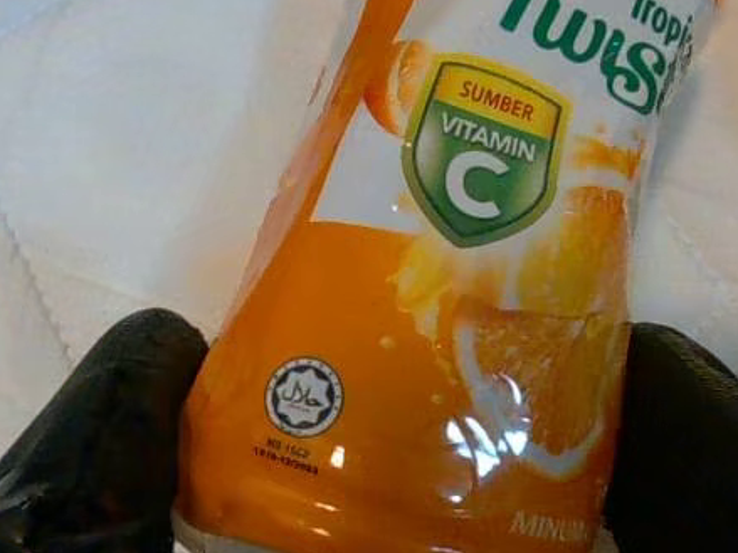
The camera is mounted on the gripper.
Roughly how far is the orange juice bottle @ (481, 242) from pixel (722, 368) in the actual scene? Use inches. 1.3 in
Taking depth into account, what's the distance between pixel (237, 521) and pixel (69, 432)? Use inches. 0.7 in
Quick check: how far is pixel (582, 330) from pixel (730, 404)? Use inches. 0.7 in
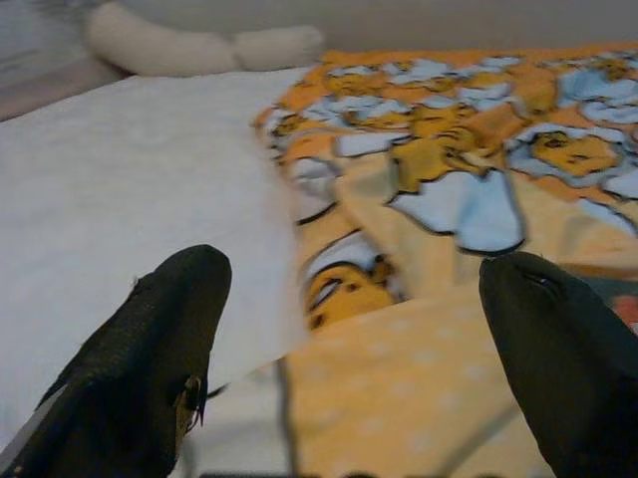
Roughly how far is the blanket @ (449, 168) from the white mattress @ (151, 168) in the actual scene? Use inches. 19.4 in
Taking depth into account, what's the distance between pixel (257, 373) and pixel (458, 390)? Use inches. 5.0 in
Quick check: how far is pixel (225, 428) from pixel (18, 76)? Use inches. 48.9 in
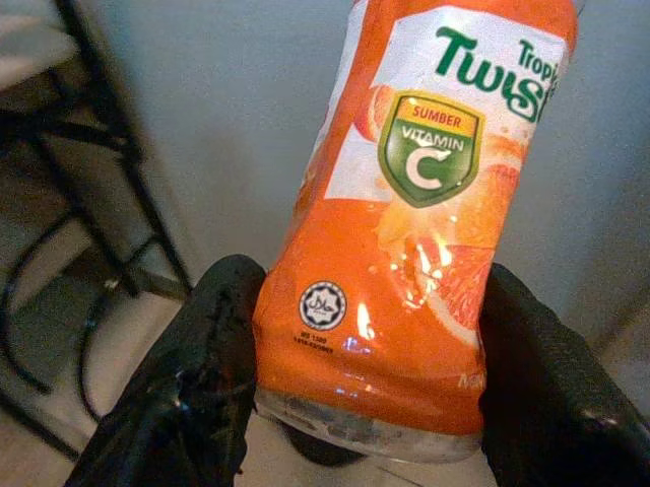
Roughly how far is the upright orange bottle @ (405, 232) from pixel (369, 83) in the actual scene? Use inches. 1.3 in
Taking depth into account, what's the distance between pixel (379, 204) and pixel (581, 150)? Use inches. 16.8 in
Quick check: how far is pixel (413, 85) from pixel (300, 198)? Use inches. 1.3 in
